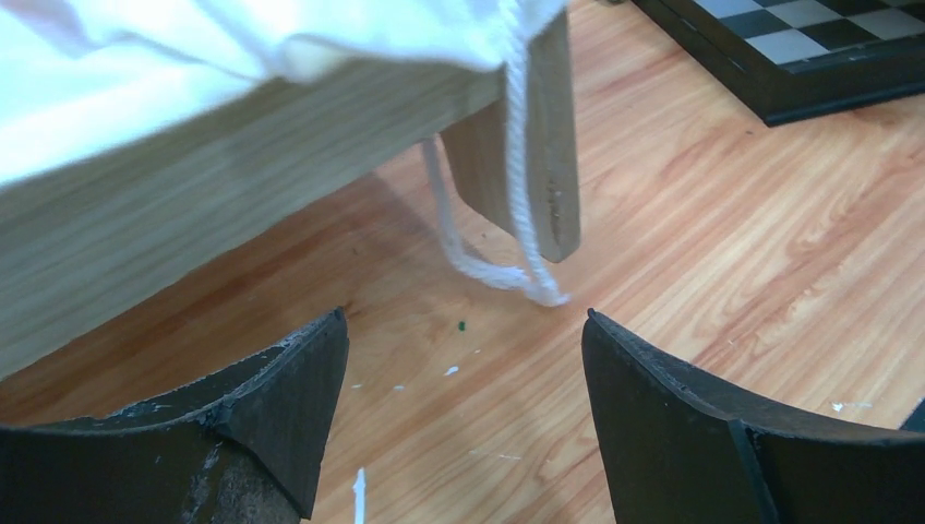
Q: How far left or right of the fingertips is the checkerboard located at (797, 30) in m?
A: right by 0.22
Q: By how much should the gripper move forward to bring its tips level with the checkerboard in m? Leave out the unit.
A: 0.24
